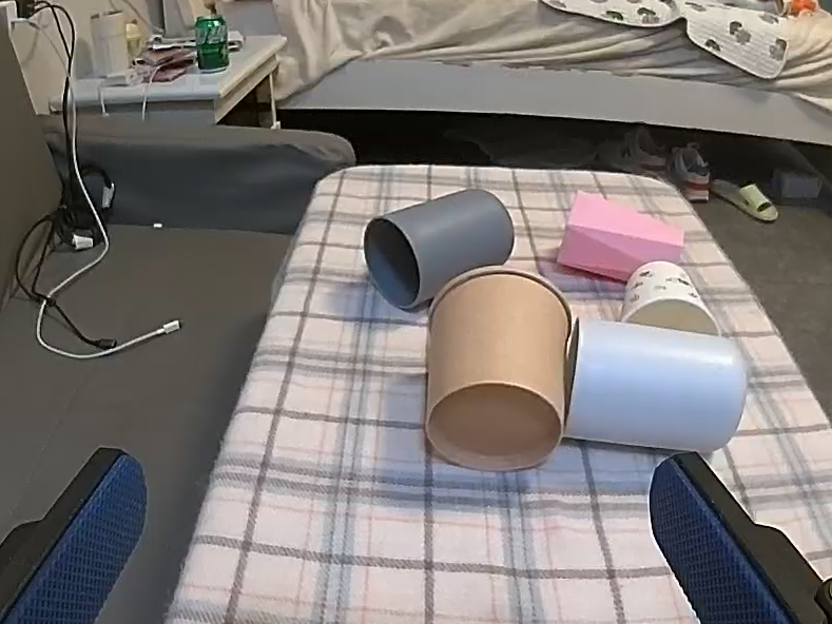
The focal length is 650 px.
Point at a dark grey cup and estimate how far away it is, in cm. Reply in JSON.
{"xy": [422, 246], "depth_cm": 45.8}
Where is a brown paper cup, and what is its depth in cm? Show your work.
Pixel: (499, 332)
Edges: (491, 469), (503, 266)
Span in pixels = sqrt((503 - 491)^2 + (469 - 266)^2) = 203 px
Real span ≈ 11.7 cm
Distance = focal length * real span / span in pixels = 650 * 11.7 / 203 = 37.5 cm
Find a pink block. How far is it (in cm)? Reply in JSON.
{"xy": [610, 241], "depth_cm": 49.4}
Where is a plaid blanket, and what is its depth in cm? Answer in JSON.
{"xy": [417, 617], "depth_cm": 27.6}
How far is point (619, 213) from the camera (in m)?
0.506
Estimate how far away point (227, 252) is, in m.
0.962
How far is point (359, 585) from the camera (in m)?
0.292
